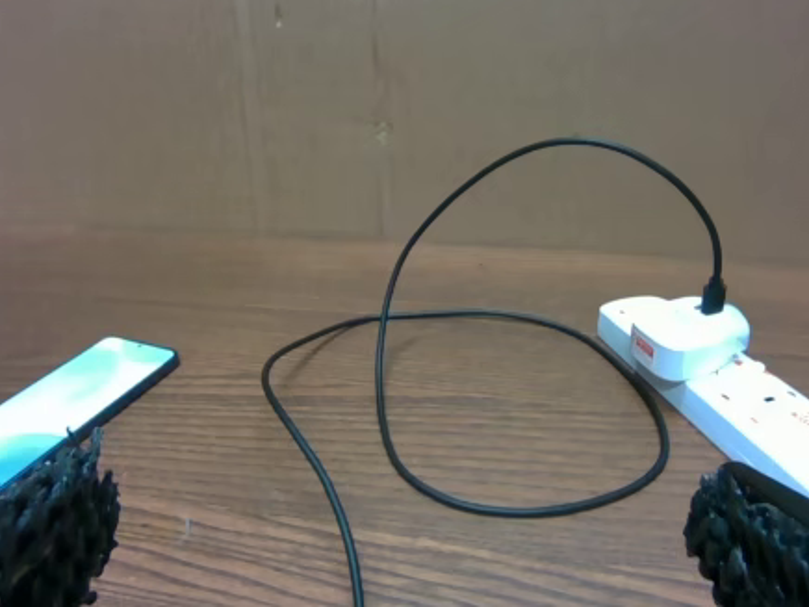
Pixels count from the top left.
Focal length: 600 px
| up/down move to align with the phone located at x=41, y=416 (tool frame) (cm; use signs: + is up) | -17.6 |
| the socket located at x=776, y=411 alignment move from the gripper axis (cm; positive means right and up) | (20.6, -14.6) |
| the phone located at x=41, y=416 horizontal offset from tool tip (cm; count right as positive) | -24.5 |
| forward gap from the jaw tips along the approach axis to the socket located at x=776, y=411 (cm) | 21.0 |
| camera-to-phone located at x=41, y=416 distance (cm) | 38.7 |
